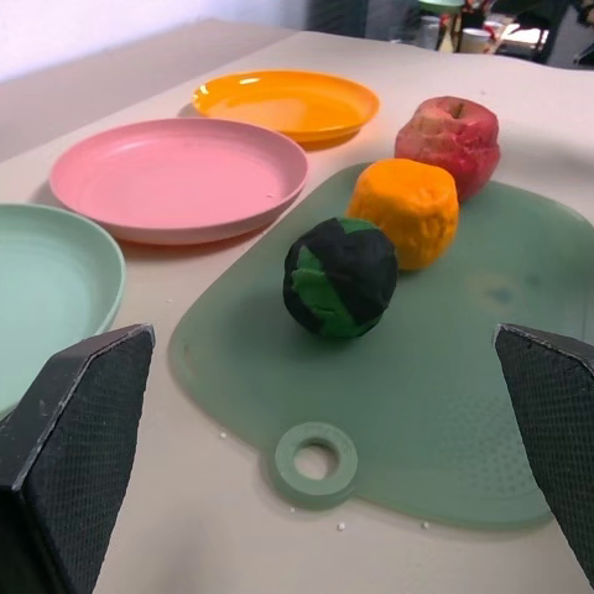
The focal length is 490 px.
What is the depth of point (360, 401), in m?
0.226
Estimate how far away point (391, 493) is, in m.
0.192
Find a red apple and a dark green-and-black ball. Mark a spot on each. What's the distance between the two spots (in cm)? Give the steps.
Red apple: pixel (451, 133), depth ≈ 34.0 cm
Dark green-and-black ball: pixel (342, 265), depth ≈ 22.5 cm
Offset across the image ≈ 13.6 cm
Depth offset = 34.0 − 22.5 = 11.5 cm
Straight-line distance = √(offset across the image² + depth offset²) = √(13.6² + 11.5²) = 17.8 cm
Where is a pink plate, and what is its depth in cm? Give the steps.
Location: (185, 180)
Opposite edges: (50, 181), (305, 181)
Apparent size = 305 − 50 = 255 px
Real size ≈ 18.3 cm
Distance from the camera = focal length × real size ÷ apparent size = 490 × 18.3 ÷ 255 = 35.2 cm
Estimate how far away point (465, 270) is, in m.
0.309
